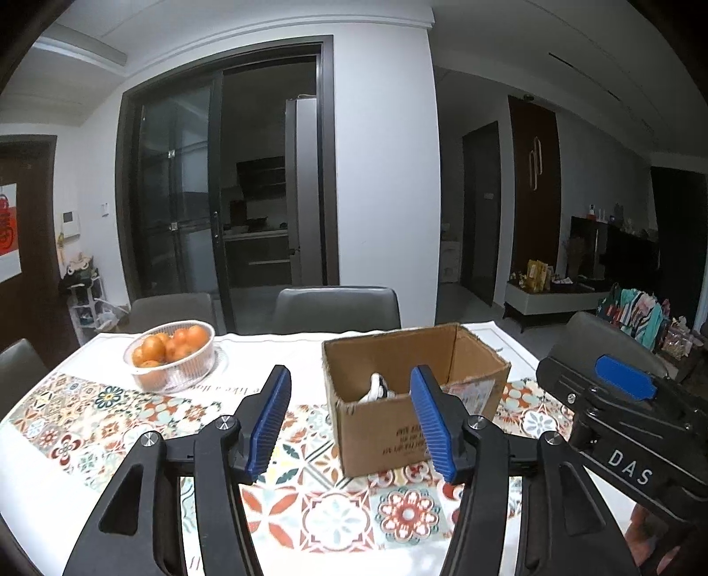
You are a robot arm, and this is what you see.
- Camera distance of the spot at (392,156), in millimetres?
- 1315 mm
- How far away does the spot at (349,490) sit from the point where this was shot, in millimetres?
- 301 mm
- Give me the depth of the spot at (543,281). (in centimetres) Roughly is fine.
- 203 cm
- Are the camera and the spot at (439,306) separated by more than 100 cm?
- yes
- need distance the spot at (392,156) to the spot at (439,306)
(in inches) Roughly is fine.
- 75 in
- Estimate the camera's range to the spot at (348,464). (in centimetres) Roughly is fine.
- 30 cm
